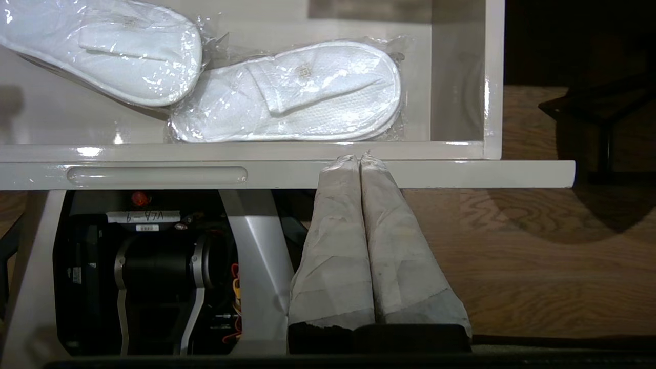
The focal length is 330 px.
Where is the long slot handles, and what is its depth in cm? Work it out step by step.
Position in the image: (156, 175)
Endpoints: (67, 178), (246, 177)
Span in the image = √((246 - 67)² + (178 - 177)²) = 179 px
Real span ≈ 11.8 cm
Distance = focal length · real span / span in the image = 330 · 11.8 / 179 = 21.8 cm
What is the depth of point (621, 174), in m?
0.722
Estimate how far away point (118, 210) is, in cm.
56.6
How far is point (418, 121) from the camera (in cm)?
40.0
